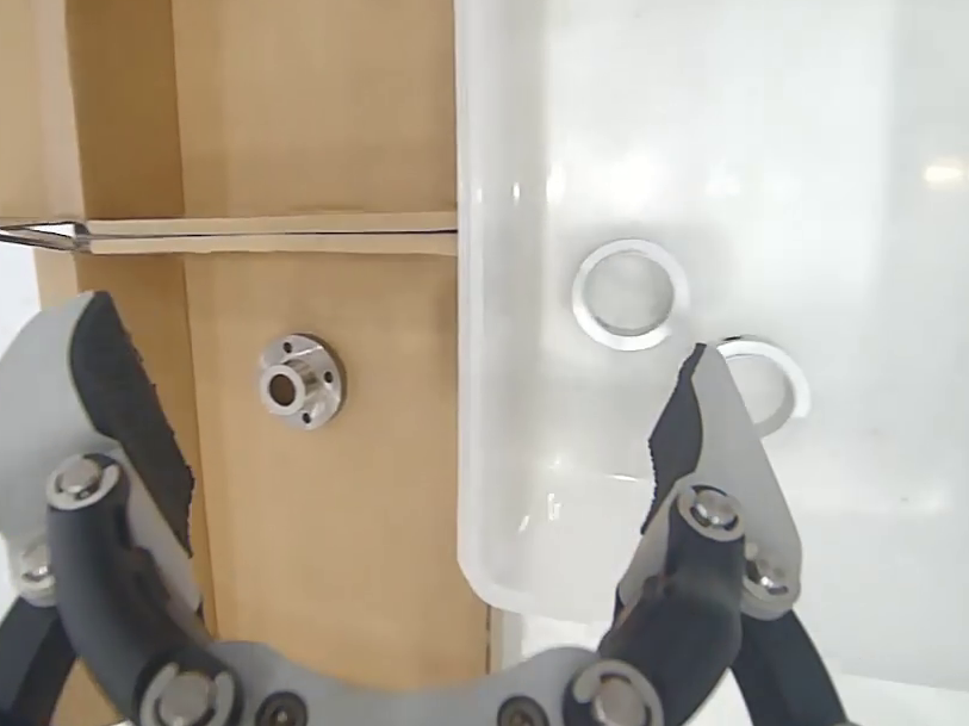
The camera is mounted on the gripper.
the flanged hub aperture needed	0.047 metres
Euclidean the cardboard box located at (304,42)–the flanged hub located at (297,382)	0.181 metres
